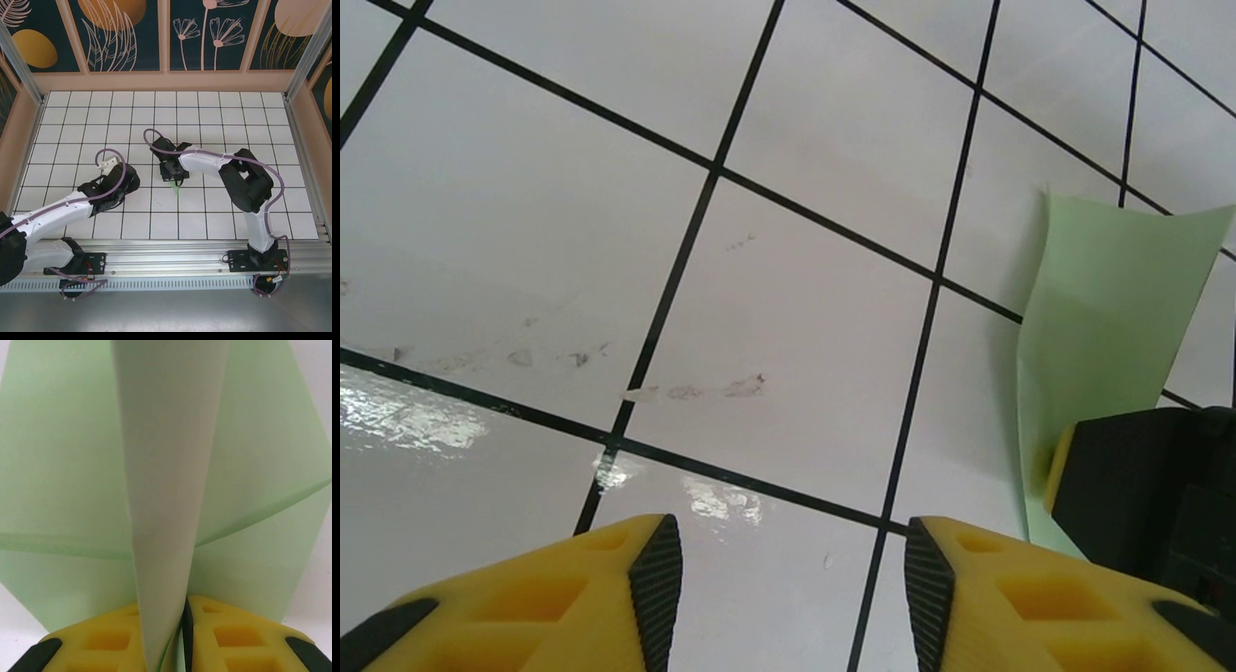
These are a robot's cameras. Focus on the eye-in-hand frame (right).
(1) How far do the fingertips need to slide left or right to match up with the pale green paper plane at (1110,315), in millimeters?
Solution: right 152 millimeters
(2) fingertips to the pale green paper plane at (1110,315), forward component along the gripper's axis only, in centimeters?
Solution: about 17.1 centimeters
